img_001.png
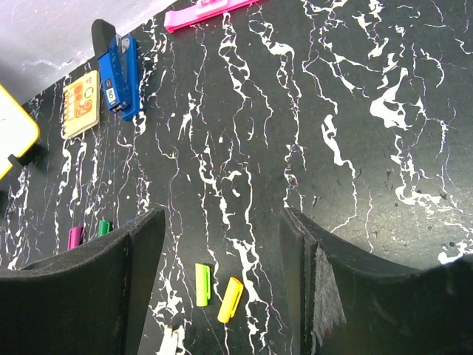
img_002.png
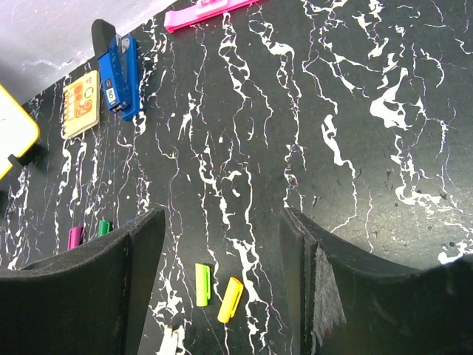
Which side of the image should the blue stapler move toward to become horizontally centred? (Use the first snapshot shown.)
Right

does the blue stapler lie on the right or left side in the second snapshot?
Left

